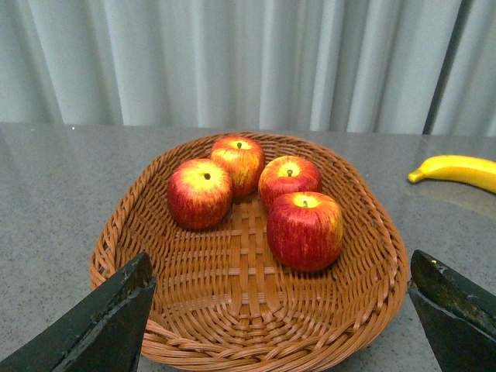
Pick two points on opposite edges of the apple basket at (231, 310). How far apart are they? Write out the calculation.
True size ≈ 22.9 cm
Edges: (95, 249), (405, 253)
Apparent size = √((405 - 95)² + (253 - 249)²) = 310 px
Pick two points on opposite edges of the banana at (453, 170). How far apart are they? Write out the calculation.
True size ≈ 3.8 cm
Edges: (452, 180), (455, 155)
Apparent size = √((455 - 452)² + (180 - 155)²) = 25 px
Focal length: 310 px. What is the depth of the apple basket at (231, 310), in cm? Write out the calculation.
Distance = focal length · true size / apparent size = 310 · 22.9 / 310 = 22.9 cm
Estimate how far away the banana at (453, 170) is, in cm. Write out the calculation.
Distance = focal length · true size / apparent size = 310 · 3.8 / 25 = 47.1 cm
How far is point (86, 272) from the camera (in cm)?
29.6
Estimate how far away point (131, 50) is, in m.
0.60
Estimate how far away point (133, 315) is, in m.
0.09
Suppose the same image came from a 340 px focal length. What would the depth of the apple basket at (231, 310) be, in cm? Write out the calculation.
Distance = focal length · true size / apparent size = 340 · 22.9 / 310 = 25.1 cm
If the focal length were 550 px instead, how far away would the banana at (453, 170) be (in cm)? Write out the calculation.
Distance = focal length · true size / apparent size = 550 · 3.8 / 25 = 83.6 cm
